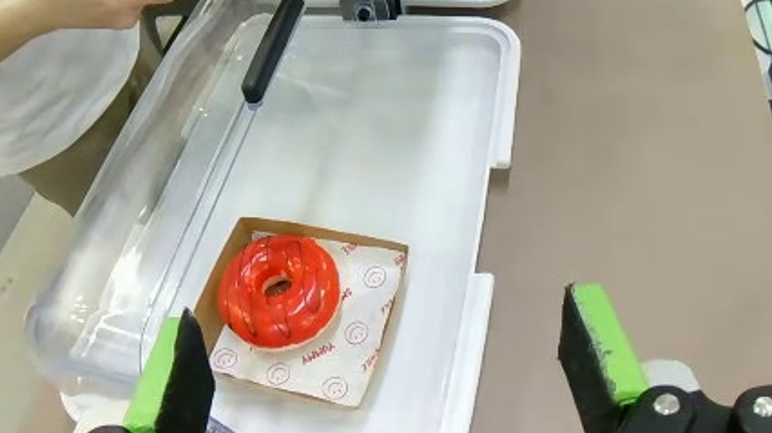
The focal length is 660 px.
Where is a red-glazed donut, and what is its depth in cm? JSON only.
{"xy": [279, 292], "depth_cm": 47.4}
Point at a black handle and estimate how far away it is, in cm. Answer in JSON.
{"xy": [272, 48], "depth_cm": 39.8}
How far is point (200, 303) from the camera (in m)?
0.487
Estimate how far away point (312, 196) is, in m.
0.561
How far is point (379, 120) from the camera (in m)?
0.601
